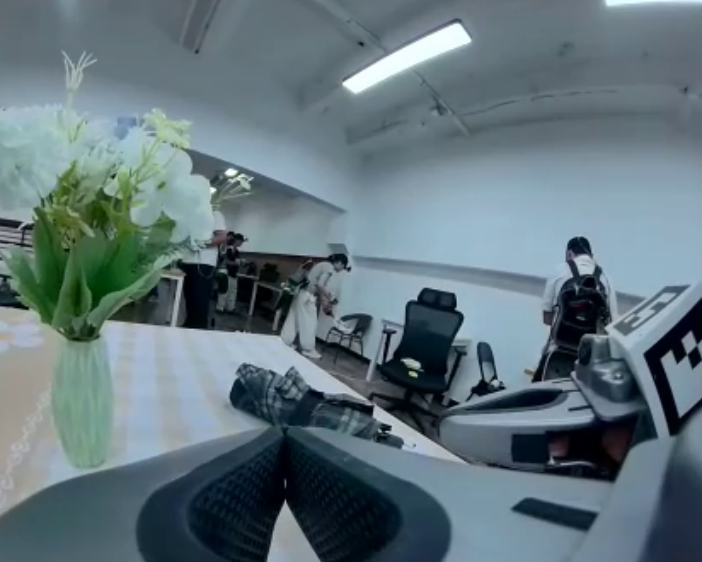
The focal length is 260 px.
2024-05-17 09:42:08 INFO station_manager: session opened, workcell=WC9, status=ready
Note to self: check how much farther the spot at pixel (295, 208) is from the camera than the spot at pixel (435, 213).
That's about 1.50 m.
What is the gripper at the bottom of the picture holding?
Nothing
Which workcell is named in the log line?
WC9
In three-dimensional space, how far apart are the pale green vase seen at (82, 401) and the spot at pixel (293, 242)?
Somewhere around 4.93 m.
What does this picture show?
A gripper's view over a table with flowers in a vase and a folded plaid item, in a white-walled room with office chairs and several people standing in the background.
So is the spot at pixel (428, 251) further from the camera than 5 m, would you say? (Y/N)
N
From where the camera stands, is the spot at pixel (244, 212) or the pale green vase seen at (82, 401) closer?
That's the pale green vase seen at (82, 401).
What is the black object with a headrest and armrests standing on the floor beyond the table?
An office chair
